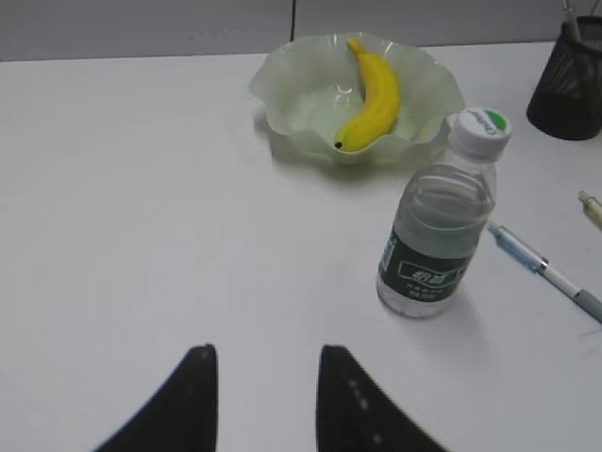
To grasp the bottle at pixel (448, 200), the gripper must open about 0.05 metres.
